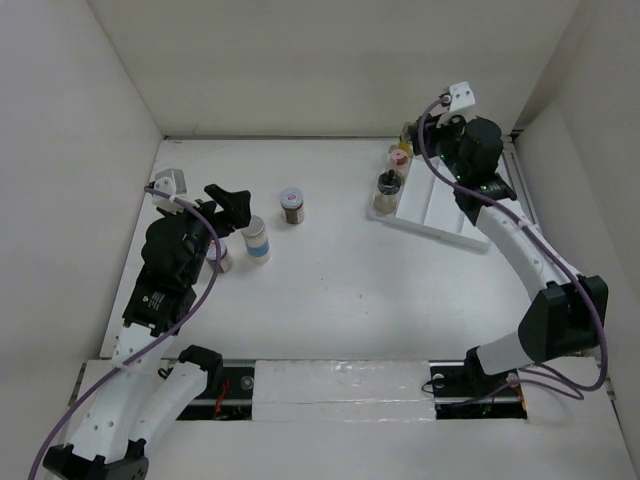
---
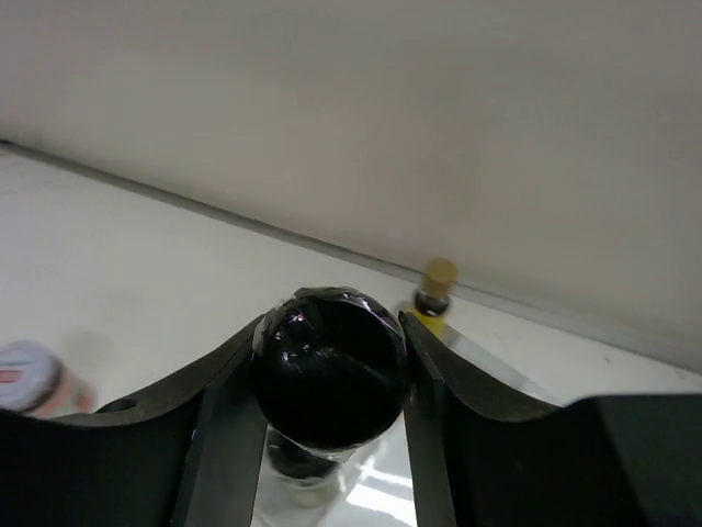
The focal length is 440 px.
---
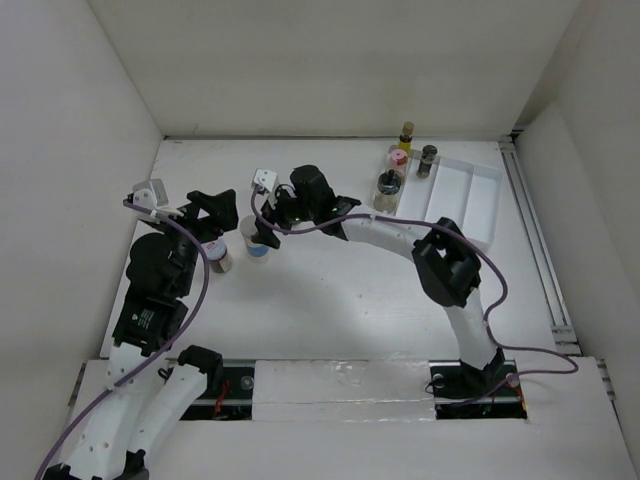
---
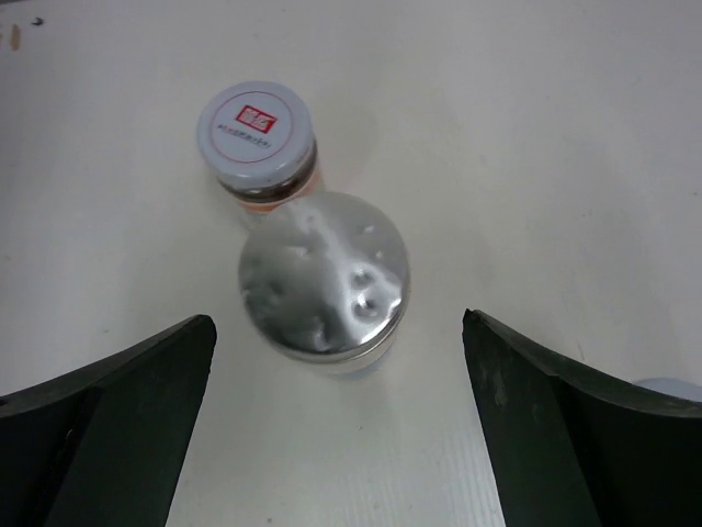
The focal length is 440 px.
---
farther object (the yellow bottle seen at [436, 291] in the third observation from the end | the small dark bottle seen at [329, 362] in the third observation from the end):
yellow bottle
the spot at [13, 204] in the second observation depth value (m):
0.616
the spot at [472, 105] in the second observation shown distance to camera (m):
0.387
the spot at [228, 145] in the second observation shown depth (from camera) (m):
0.529
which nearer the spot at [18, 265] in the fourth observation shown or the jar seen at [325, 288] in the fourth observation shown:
jar seen at [325, 288] in the fourth observation shown
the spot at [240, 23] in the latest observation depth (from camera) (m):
0.374
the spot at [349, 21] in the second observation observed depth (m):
0.368
